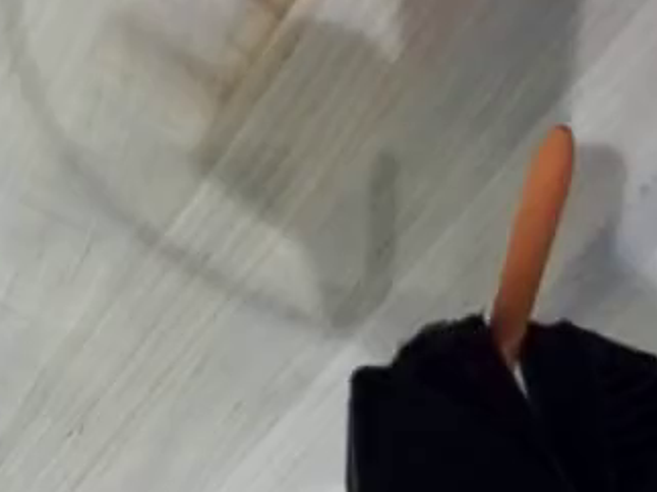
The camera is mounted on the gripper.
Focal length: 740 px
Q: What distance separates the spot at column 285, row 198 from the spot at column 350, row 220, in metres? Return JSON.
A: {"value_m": 0.025}
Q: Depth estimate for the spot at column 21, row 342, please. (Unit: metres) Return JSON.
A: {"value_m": 0.299}
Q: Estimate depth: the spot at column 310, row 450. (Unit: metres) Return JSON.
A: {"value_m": 0.317}
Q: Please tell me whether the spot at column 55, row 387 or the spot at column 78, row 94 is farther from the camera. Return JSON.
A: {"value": "spot at column 55, row 387"}
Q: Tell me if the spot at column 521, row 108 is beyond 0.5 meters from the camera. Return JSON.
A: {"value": false}
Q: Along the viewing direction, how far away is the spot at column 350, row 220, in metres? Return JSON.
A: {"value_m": 0.275}
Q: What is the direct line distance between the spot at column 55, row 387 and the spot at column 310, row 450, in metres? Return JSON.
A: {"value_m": 0.110}
